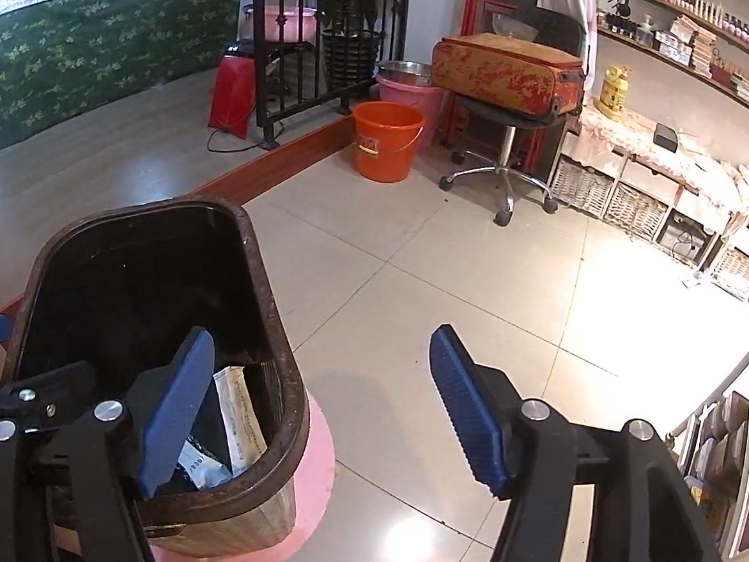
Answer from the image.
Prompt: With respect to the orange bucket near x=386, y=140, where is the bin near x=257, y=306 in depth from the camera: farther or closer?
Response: Closer.

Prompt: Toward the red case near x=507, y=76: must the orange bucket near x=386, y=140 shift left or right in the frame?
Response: Right.

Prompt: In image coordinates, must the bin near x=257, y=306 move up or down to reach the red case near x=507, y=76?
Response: Up.

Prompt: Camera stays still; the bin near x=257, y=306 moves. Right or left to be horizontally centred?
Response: Right.

